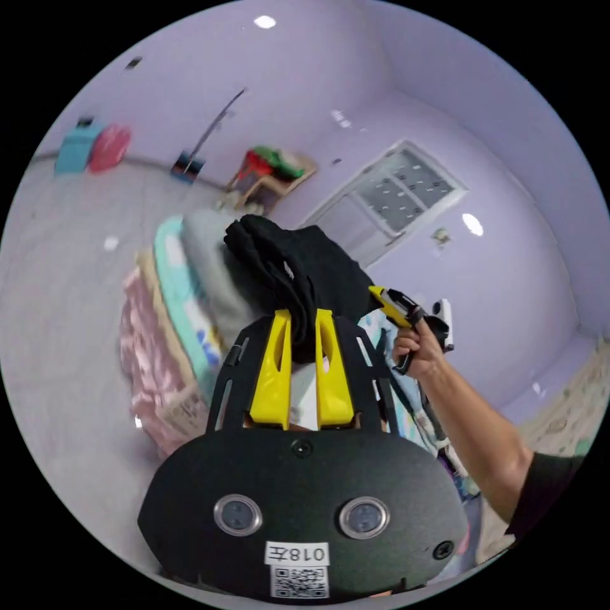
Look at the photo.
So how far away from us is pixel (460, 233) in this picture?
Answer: The camera sees pixel (460, 233) at a depth of 149.8 centimeters.
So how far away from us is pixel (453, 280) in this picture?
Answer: The camera sees pixel (453, 280) at a depth of 161.9 centimeters.
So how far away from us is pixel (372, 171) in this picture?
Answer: The camera sees pixel (372, 171) at a depth of 186.3 centimeters.
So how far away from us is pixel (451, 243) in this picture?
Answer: The camera sees pixel (451, 243) at a depth of 157.4 centimeters.
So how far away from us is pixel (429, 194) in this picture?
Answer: The camera sees pixel (429, 194) at a depth of 158.9 centimeters.
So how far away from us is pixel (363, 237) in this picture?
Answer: The camera sees pixel (363, 237) at a depth of 208.8 centimeters.
